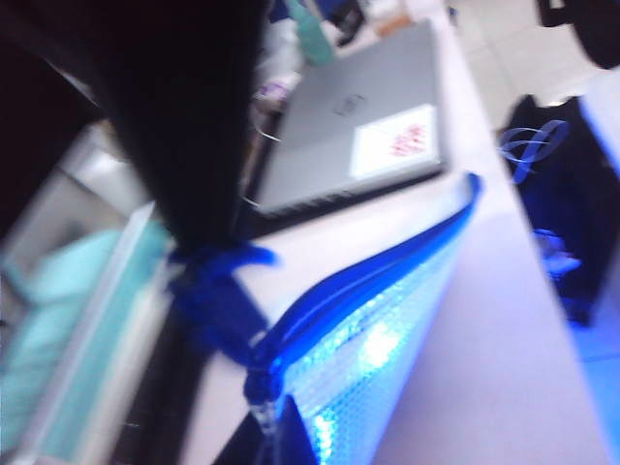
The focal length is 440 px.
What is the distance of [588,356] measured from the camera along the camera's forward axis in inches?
34.39

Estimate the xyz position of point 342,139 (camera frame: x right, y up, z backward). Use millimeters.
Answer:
(30, 115, -540)

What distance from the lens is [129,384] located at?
0.40m

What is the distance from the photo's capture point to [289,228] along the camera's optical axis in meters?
0.52

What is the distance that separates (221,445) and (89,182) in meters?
0.44

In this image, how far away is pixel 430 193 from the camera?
0.44m

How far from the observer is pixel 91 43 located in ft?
0.24

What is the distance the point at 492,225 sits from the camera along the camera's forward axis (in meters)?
0.38

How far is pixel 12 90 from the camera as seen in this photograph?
449 millimetres

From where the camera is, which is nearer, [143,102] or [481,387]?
[143,102]

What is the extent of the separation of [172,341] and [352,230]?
0.690ft

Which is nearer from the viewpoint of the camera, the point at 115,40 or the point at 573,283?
the point at 115,40

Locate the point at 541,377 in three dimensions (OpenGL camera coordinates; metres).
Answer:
(0.142, -0.092, -0.282)

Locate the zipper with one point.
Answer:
(378, 272)

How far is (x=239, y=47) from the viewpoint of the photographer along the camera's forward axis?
0.09 metres

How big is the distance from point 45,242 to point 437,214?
0.54 m

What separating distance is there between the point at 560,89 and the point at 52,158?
1720mm

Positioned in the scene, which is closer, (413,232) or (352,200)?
(413,232)
